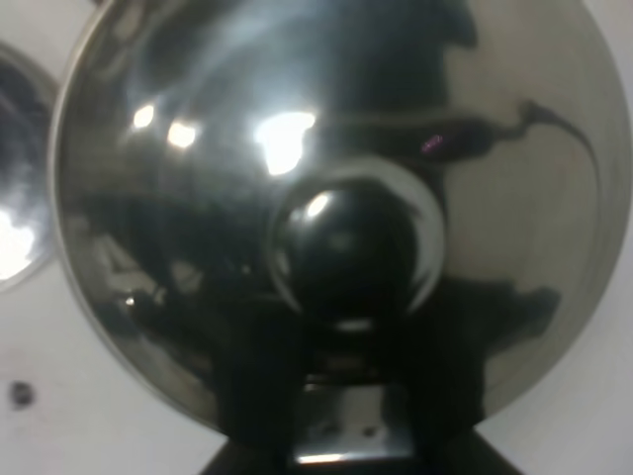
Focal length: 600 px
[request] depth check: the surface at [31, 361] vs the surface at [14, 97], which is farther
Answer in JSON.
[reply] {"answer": "surface at [31, 361]"}
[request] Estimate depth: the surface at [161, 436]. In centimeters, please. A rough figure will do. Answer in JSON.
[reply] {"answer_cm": 26}
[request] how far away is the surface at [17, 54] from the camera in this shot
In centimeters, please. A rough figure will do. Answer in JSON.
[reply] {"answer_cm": 20}
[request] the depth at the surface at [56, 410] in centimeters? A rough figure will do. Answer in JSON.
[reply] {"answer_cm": 24}
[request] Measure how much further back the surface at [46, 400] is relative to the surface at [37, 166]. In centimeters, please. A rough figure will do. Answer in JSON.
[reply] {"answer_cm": 4}
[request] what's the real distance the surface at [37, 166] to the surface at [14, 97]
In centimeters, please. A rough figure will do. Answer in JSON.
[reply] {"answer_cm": 2}
